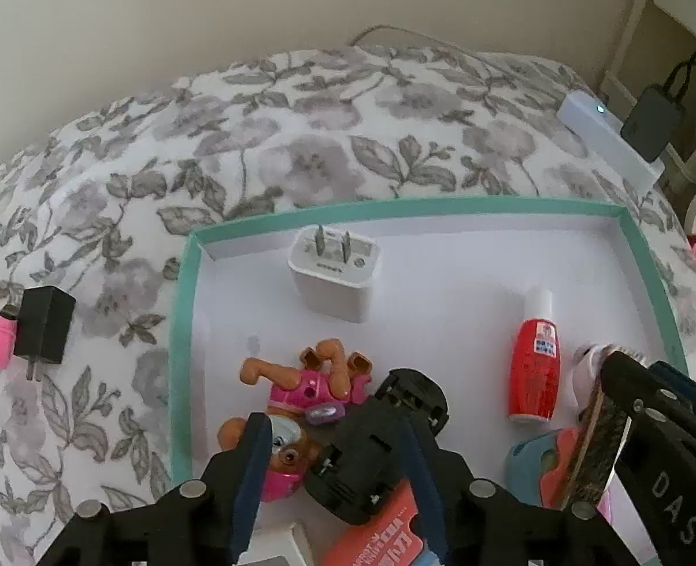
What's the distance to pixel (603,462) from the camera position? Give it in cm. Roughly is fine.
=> Depth: 11 centimetres.
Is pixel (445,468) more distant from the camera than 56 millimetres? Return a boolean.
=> true
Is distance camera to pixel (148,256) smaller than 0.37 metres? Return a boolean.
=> true
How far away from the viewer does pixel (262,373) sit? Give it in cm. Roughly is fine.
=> That's 15 centimetres.
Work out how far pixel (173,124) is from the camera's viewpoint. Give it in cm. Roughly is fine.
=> Maybe 29 centimetres.
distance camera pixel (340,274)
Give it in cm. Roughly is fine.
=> About 16 centimetres.
